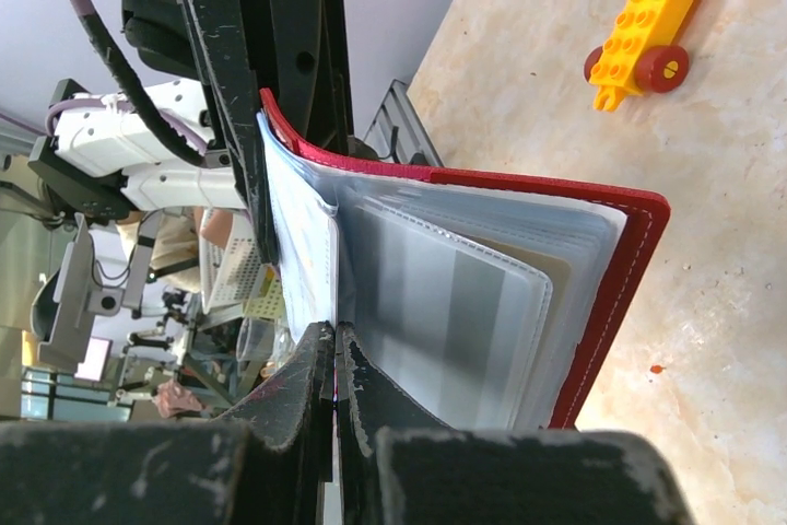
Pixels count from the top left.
Operator: Where is the red cover at 644,205 left-right relative to the gripper fingers, and how far? No need to be exact.
Robot: right by 3 inches
Operator: Check: the red-and-yellow toy block at 637,65 lies to the left of the end effector?
Robot: no
Operator: What is the forward (approach-axis) distance from the jaw tips to the red-and-yellow toy block at 637,65? No need to be exact.
Robot: about 8 inches
Operator: Tell me the distance between the camera and the red cover at 644,205. No need to be exact.
Robot: about 4 inches
